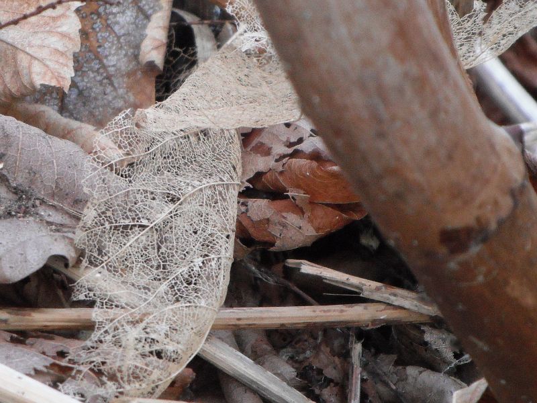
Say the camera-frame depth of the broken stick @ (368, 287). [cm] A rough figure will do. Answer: 24cm
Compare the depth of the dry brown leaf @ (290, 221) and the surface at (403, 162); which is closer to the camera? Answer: the surface at (403, 162)
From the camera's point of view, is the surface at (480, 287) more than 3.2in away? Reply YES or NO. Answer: YES
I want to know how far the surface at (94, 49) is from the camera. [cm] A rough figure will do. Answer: 29cm
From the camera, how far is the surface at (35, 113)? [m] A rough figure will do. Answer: 0.26m
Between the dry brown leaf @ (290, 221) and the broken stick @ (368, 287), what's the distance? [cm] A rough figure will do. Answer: 3cm
